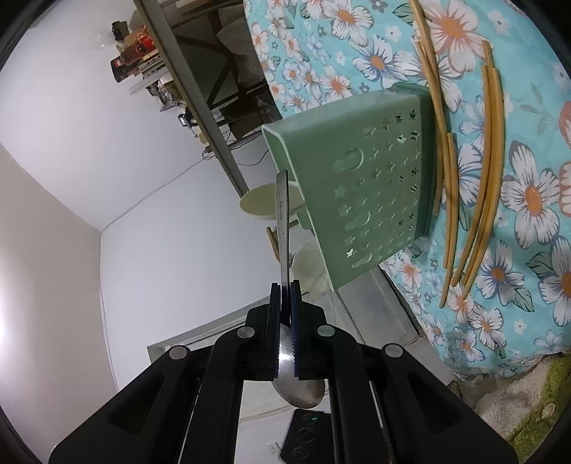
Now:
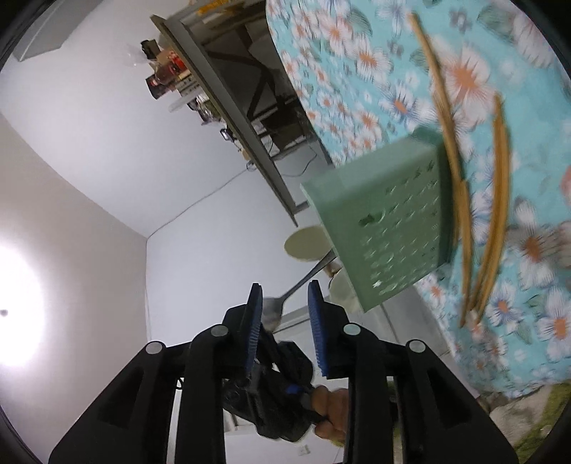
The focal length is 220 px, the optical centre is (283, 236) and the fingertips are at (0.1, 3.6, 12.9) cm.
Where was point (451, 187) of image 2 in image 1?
[433, 144]
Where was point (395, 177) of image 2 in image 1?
[376, 116]
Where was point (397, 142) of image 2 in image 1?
[373, 93]
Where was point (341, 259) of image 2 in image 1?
[310, 215]
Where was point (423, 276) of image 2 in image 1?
[398, 249]
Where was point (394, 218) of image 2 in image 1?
[373, 168]
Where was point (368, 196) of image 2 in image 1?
[346, 132]
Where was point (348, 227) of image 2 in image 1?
[321, 169]
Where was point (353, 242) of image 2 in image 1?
[326, 191]
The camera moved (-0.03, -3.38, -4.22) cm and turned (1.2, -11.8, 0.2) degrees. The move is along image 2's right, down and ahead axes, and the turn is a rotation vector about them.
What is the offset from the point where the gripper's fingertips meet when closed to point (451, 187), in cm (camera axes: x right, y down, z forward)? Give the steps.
Same point in image 1: (433, 144)
Lens distortion: large, but it mostly cancels out here
Without the rotation = (433, 144) rotated by (-1.2, 11.8, -0.2) degrees = (509, 132)
Shift in x = 509 - 451 = 58 px
Pixels from centre = 509 - 283 = 226 px
Depth = (focal length * move right - pixels from centre * move ahead) / shift = (220 * (-0.03) - 226 * (-4.22)) / 58 = (-6.6 - (-953.72)) / 58 = 947.12 / 58 = 16.3 cm
Right of the camera ~ 16.3 cm
Down from the camera ~ -4.7 cm
From the fingertips = (right, down, depth) - fingertips = (16.3, -4.7, 16.3) - (0.1, 3.6, 12.9) = (16.2, -8.3, 3.4) cm
If I closed now, would that point be between the fingertips? no
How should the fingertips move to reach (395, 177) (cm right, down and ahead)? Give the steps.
Same point in image 1: (376, 116)
Lens distortion: too large to triangulate
Estimated depth ~ 15.4 cm
Right of the camera ~ 8.9 cm
Down from the camera ~ -4.7 cm
From the fingertips = (right, down, depth) - fingertips = (8.9, -4.7, 15.4) - (0.1, 3.6, 12.9) = (8.8, -8.3, 2.5) cm
If I closed now, would that point be between the fingertips? no
